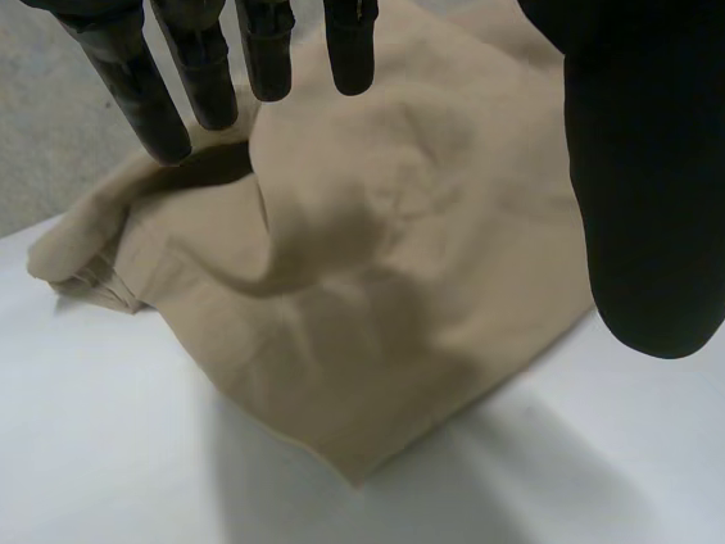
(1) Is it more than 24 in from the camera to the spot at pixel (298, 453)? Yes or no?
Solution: no
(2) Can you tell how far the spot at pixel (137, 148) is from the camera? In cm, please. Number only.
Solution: 63.7
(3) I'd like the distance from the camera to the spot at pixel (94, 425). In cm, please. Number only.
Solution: 29.1
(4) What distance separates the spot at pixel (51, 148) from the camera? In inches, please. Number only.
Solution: 23.8
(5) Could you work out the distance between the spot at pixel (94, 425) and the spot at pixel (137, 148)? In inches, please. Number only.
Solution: 17.5
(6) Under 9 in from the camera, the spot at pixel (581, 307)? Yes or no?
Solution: no
